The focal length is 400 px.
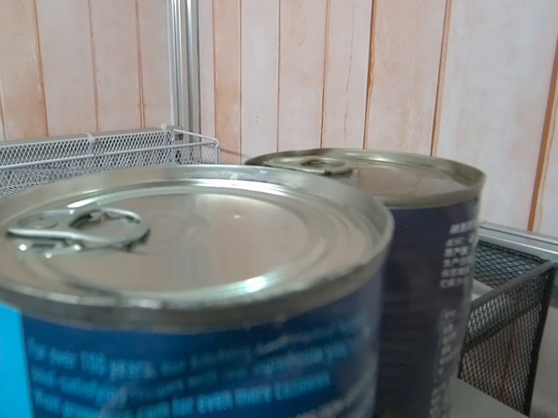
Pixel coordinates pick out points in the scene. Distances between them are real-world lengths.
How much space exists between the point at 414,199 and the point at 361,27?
0.339 meters

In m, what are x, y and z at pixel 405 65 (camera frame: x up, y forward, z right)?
(0.122, 0.394, 0.106)

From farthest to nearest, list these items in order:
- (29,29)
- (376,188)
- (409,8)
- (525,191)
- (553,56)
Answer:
(29,29) > (409,8) > (525,191) > (553,56) > (376,188)

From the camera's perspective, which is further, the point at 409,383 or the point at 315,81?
the point at 315,81

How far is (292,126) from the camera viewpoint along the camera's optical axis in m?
0.494

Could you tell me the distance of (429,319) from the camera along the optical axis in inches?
5.10

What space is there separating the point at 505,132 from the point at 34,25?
0.505 metres

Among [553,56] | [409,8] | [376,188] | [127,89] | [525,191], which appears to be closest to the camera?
[376,188]

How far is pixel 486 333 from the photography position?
261 millimetres

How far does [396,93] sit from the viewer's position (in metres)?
0.405

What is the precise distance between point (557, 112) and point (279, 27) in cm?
27.7

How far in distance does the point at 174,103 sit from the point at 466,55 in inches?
15.04

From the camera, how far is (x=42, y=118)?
0.468 m

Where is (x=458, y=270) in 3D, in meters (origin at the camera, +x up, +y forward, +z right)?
(-0.016, 0.131, 0.048)

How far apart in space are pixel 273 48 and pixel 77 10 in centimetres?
26.3

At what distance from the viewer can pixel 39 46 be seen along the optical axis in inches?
17.70

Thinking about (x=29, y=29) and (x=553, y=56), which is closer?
(x=553, y=56)

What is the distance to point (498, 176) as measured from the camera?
1.190ft

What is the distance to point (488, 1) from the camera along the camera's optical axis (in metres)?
0.345

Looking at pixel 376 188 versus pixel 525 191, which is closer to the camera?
pixel 376 188

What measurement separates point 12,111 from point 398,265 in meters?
0.504

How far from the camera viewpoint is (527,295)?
28.9 cm

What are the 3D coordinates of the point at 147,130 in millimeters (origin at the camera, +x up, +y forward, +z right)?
(107, 557, -195)
